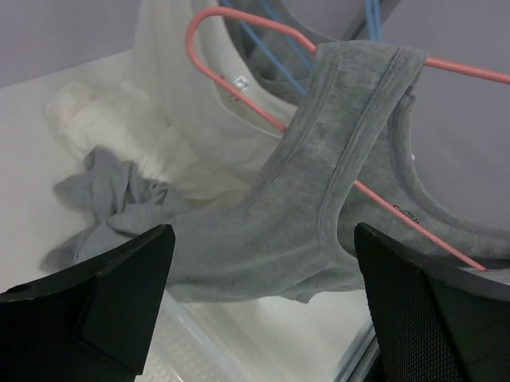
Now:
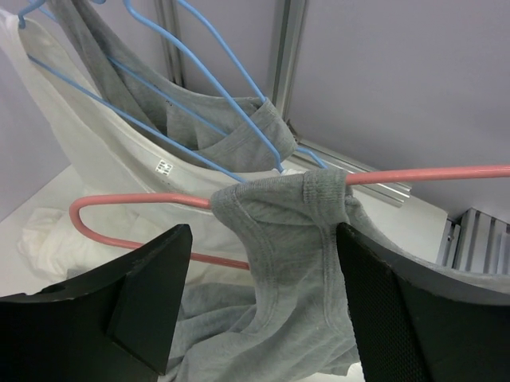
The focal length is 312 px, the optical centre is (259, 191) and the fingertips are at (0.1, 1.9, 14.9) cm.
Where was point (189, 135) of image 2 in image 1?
[271, 65]
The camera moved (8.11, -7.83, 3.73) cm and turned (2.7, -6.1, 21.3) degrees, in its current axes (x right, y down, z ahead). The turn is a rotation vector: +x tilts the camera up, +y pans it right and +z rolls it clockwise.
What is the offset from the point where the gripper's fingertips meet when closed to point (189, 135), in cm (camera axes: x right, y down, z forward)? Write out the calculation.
In image 1: (271, 65)
Lens distortion: small
Corrected for the turn = (271, 65) rotated by (-2.7, 6.1, -21.3) degrees = (260, 79)
Parallax in x = 260 - 189 = 71 px
Pixels from centre = 260 - 259 = 1 px
Depth = (focal length · move right - pixels from centre · move ahead) / parallax = (312 · 8.11 - 1 · 3.73) / 71 = (2530.32 - 3.73) / 71 = 2526.59 / 71 = 35.6 cm
Right of the camera = (x - centre x) · depth / focal length = (189 - 259) · 35.6 / 312 = -8.0 cm
Down from the camera = (y - centre y) · depth / focal length = (135 - 191) · 35.6 / 312 = -6.4 cm
From the fingertips = (right, down, depth) - fingertips = (-8.0, -6.4, 35.6) - (0.1, 1.9, 14.9) = (-8.1, -8.3, 20.7) cm
If I closed now, would that point be between the fingertips? no
